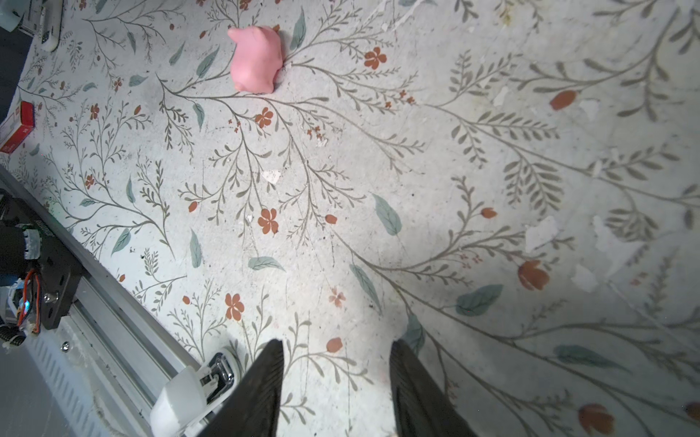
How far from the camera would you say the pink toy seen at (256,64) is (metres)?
I'd say 0.165 metres.
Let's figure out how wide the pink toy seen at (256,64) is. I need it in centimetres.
I'd say 3.4 centimetres.
